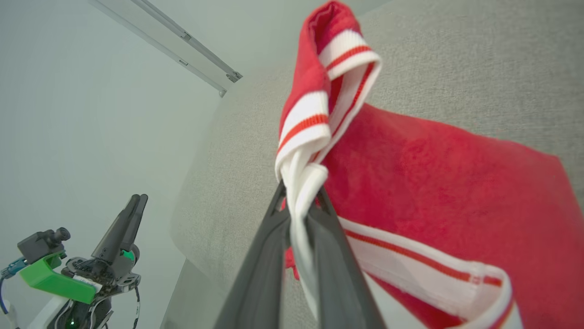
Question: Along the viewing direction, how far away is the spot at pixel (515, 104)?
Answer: 149 mm

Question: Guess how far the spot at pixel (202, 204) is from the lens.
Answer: 430 mm

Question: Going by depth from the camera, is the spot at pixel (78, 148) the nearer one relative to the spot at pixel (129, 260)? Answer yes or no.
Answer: no

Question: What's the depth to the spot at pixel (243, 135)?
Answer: 408 mm

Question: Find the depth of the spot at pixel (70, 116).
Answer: 752 mm

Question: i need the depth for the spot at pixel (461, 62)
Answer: 185 mm

